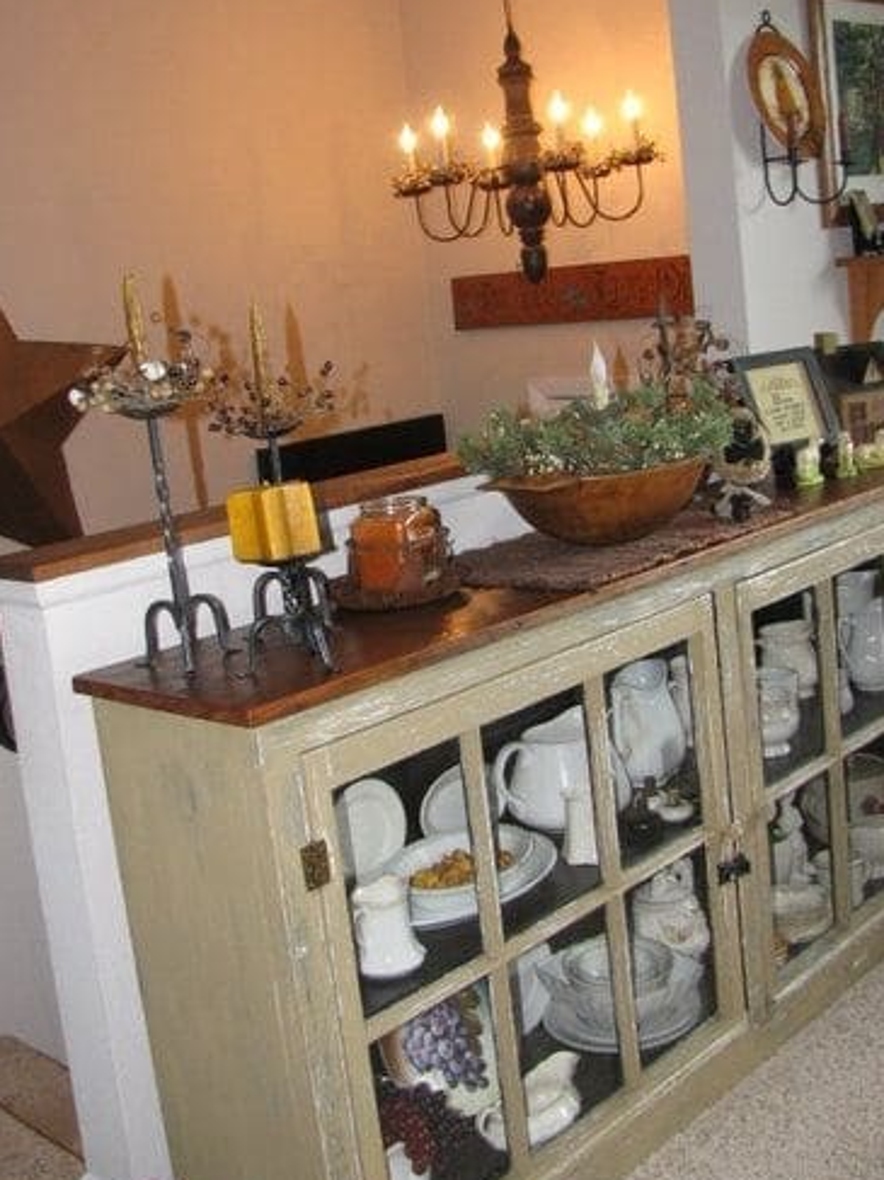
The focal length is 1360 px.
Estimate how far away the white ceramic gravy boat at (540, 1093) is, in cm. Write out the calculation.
Endpoints: (483, 1140), (579, 1058)
Physical size: about 17.7 cm
Size in pixels = sqrt((579 - 483)^2 + (1140 - 1058)^2) = 126 px
Distance = focal length * physical size / size in pixels = 1360 * 17.7 / 126 = 191.0 cm
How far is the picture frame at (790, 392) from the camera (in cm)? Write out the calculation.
Endpoints: (771, 352), (797, 444)
Physical size: about 18.7 cm
Size in pixels = sqrt((797 - 771)^2 + (444 - 352)^2) = 96 px
Distance = focal length * physical size / size in pixels = 1360 * 18.7 / 96 = 264.9 cm
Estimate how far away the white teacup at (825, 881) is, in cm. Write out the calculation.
Endpoints: (810, 873), (866, 873)
Physical size: about 10.0 cm
Size in pixels = 866 - 810 = 56 px
Distance = focal length * physical size / size in pixels = 1360 * 10.0 / 56 = 242.9 cm
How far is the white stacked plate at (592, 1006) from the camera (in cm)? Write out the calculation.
Endpoints: (543, 994), (705, 994)
Physical size: about 24.5 cm
Size in pixels = 705 - 543 = 162 px
Distance = focal length * physical size / size in pixels = 1360 * 24.5 / 162 = 205.7 cm
